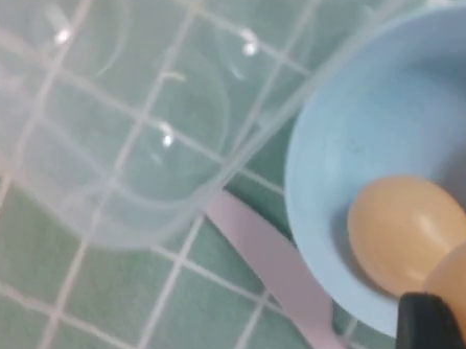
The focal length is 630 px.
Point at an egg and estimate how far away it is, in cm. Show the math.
Location: (405, 223)
Opposite edges: (363, 269), (440, 188)
Size in the image = √((440 − 363)² + (269 − 188)²) = 112 px
Physical size ≈ 4.3 cm
Distance from the camera = focal length × physical size / size in the image = 630 × 4.3 / 112 = 24.2 cm
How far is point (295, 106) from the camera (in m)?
0.263
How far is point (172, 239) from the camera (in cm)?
28.2
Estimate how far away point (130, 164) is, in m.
0.277
